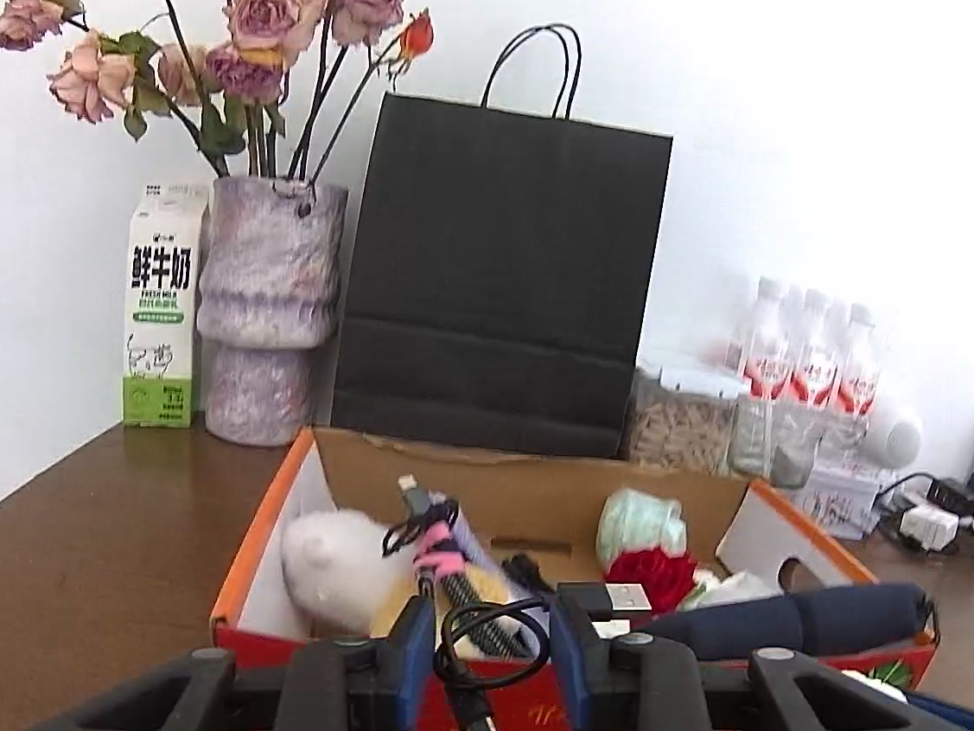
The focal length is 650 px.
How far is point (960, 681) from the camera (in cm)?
34.6
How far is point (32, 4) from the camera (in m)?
0.340
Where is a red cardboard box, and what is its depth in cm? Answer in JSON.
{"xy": [531, 503], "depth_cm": 45.2}
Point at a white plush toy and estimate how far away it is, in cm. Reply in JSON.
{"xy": [338, 578], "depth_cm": 28.2}
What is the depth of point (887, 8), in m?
0.533
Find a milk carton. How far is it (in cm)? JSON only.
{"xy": [165, 227], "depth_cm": 51.8}
